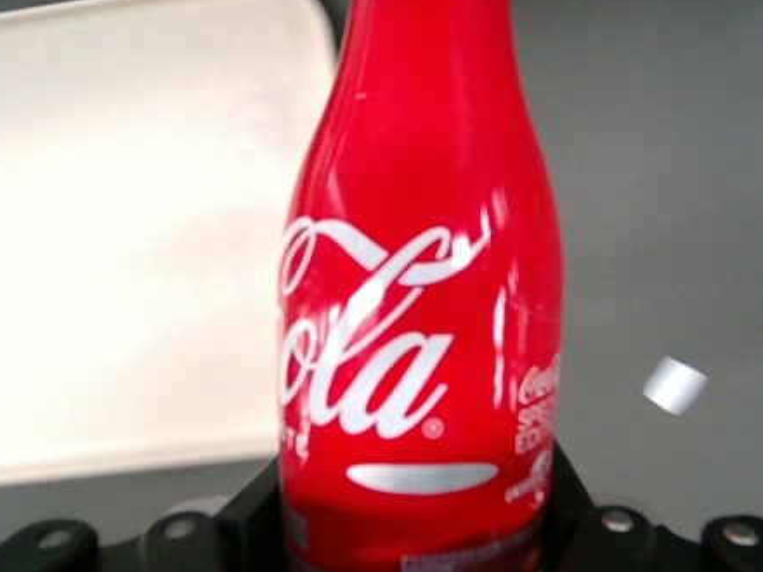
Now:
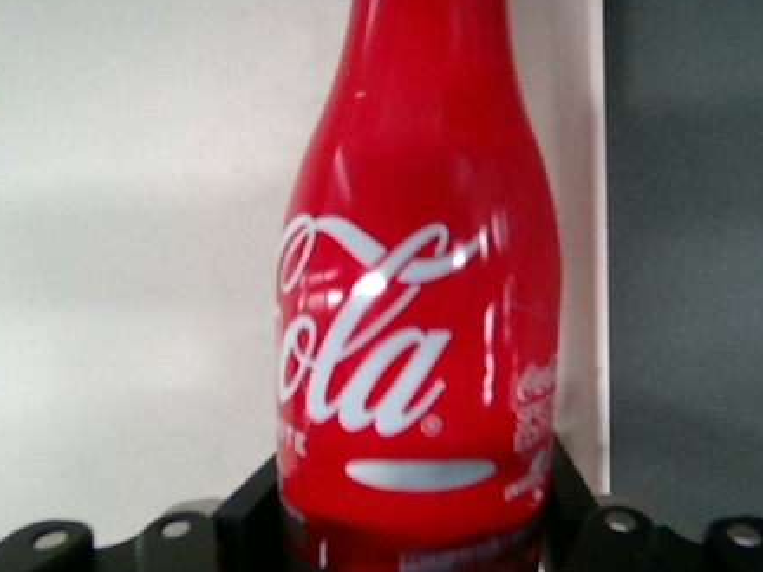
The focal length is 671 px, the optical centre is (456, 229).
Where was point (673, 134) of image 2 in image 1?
hidden
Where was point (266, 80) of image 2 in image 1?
[196, 107]
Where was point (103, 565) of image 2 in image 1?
on the gripper
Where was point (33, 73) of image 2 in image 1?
[86, 113]
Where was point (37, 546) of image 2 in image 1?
on the gripper
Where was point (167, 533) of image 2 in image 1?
on the gripper
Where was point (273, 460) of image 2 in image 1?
on the gripper
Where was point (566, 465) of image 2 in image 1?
on the gripper
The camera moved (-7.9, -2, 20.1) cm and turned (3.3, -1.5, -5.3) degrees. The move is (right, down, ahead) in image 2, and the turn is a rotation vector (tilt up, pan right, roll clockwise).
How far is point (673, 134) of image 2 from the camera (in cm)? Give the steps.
In image 1: hidden, so can't triangulate
Depth by eye ~ 16.5 cm
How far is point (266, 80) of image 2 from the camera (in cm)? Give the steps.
In image 1: (196, 107)
Lens distortion: small
Corrected for the turn = (196, 107) rotated by (-3.3, 1.5, 5.3) degrees = (229, 125)
Shift in y = 125 - 80 = 45 px
Pixels from centre = 125 - 229 = -104 px
Depth = (focal length * move down - pixels from centre * move ahead) / shift = (671 * (-2) - (-104) * 20.1) / 45 = (-1342 - (-2090.4)) / 45 = 748.4 / 45 = 16.6 cm
